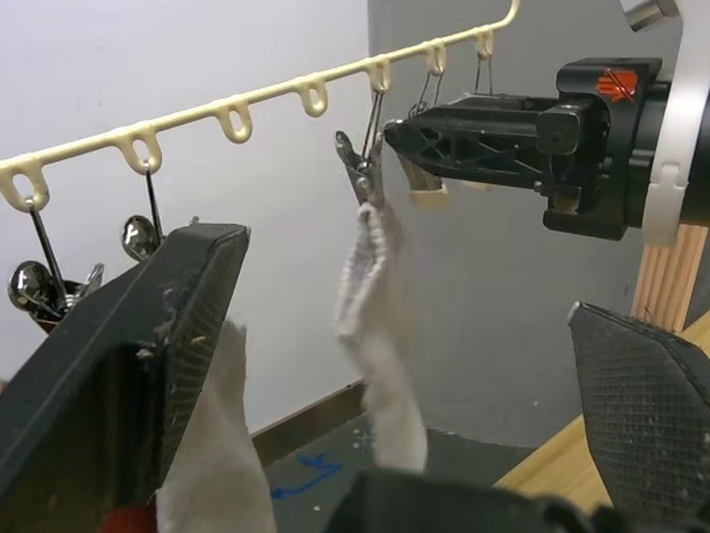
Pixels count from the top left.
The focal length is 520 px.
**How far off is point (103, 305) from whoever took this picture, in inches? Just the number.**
2.8

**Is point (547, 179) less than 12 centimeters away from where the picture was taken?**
Nope

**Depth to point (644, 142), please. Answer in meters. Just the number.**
0.164

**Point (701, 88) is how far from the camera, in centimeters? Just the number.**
15.4

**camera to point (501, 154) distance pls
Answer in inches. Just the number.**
7.3

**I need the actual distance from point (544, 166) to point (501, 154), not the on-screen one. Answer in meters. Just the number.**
0.017

